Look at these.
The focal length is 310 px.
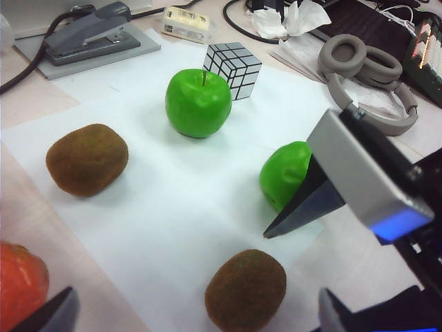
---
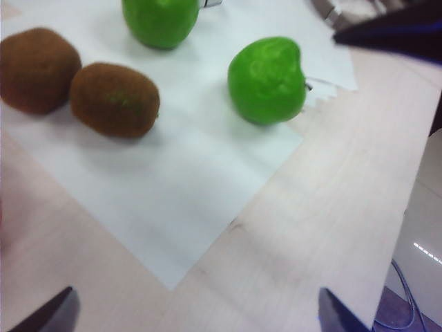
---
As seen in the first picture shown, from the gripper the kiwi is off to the left.
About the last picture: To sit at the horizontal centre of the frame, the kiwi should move right.
